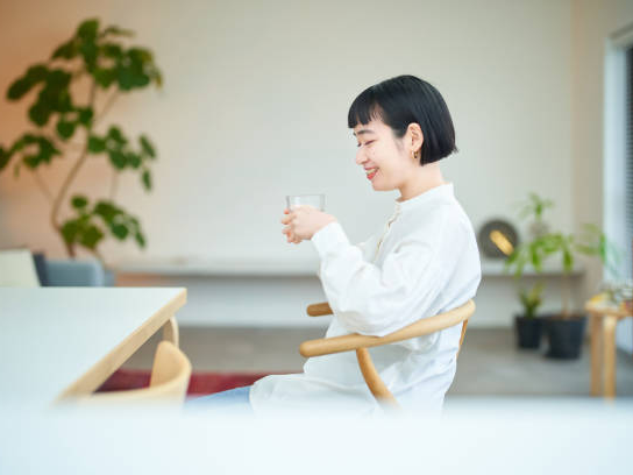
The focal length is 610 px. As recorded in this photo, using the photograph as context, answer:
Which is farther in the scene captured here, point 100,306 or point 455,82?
point 455,82

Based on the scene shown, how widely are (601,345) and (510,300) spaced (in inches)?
50.1

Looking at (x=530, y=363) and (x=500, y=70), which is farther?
(x=500, y=70)

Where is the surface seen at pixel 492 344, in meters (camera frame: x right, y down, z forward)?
(1.08, 0.65, 3.70)

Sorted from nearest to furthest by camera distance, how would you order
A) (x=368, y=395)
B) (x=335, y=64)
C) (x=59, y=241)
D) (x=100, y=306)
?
(x=368, y=395) < (x=100, y=306) < (x=335, y=64) < (x=59, y=241)

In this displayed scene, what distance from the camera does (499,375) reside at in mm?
3149

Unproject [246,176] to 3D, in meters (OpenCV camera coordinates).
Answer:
(-0.51, -0.44, 4.43)

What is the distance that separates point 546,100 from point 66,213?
352 cm

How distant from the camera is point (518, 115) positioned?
395 cm

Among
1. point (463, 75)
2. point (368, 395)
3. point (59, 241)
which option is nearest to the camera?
point (368, 395)

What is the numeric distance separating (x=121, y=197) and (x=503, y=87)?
111 inches

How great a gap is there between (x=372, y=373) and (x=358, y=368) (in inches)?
3.0

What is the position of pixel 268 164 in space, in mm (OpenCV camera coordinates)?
(-347, -524, 4404)

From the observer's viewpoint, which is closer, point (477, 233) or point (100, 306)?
point (100, 306)

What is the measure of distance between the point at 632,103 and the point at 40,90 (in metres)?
3.80

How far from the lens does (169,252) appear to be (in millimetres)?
4554

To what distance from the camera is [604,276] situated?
149 inches

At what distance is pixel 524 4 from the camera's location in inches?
158

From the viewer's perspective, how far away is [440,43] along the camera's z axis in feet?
9.15

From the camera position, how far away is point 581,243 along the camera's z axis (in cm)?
410

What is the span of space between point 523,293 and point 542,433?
3491 millimetres

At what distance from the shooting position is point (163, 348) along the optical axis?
81 cm

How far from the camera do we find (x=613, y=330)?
8.56 feet
